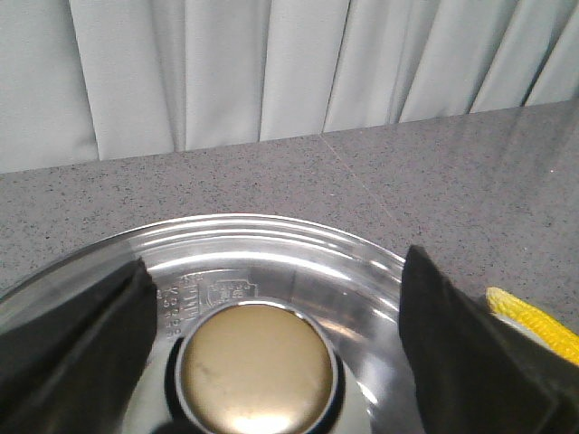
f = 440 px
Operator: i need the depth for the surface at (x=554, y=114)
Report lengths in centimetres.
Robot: 73.8 cm
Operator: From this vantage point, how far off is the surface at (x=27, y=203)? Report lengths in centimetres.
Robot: 42.6 cm
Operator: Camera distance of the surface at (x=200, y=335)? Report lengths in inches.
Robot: 4.5 in
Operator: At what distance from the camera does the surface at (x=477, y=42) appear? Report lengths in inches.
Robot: 24.2 in
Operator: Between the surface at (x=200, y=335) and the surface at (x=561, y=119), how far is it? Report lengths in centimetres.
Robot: 78.1 cm
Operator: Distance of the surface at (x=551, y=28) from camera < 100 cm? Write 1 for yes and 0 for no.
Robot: 1
